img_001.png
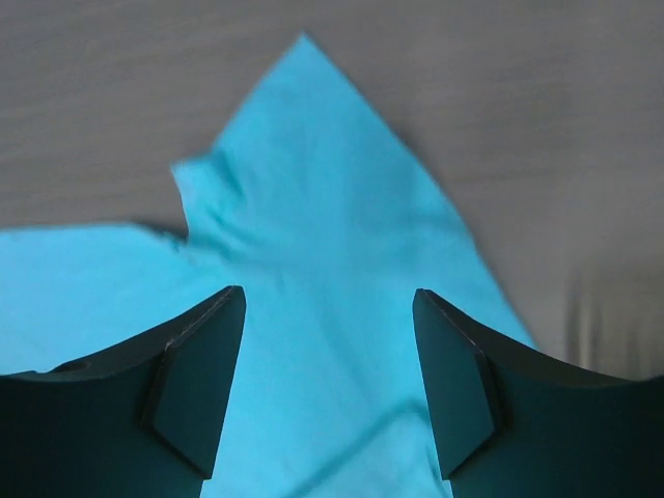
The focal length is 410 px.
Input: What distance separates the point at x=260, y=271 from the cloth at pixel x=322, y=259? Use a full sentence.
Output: The 3D distance between the point at x=260, y=271 and the cloth at pixel x=322, y=259 comes to 5.0 centimeters.
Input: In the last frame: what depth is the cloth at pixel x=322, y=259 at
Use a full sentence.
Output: The distance between the lens and the cloth at pixel x=322, y=259 is 29.5 centimeters.
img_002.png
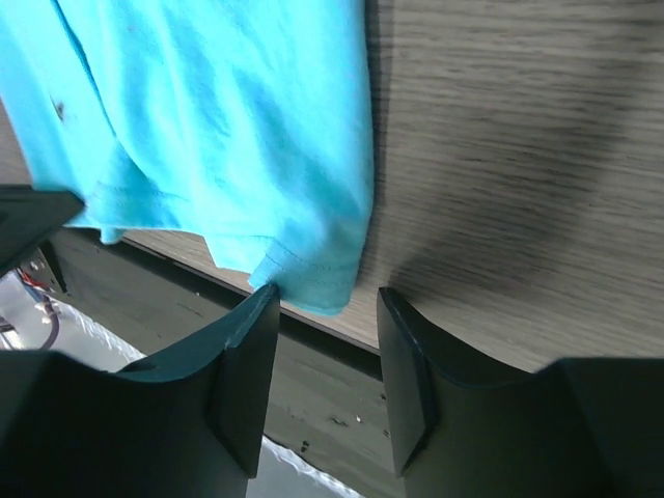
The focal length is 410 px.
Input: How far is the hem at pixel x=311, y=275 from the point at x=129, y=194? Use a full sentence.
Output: From the hem at pixel x=311, y=275 to the point at x=129, y=194 it is 10.0 centimeters.
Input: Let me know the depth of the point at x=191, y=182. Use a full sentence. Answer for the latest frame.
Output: In camera coordinates, the point at x=191, y=182 has a depth of 16.2 centimeters.
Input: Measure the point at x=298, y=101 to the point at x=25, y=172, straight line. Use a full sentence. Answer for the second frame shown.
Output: The direct distance between the point at x=298, y=101 and the point at x=25, y=172 works out to 28.6 centimeters.
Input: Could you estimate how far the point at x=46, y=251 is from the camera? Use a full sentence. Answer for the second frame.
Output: The camera sees the point at x=46, y=251 at a depth of 33.8 centimeters.
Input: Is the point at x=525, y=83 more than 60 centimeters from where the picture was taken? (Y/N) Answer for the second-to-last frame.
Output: N
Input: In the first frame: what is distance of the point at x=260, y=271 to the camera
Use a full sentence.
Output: The point at x=260, y=271 has a depth from the camera of 30.9 centimeters.
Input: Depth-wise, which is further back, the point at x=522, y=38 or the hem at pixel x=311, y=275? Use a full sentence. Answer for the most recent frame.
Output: Between the point at x=522, y=38 and the hem at pixel x=311, y=275, the greater distance from the camera belongs to the hem at pixel x=311, y=275.
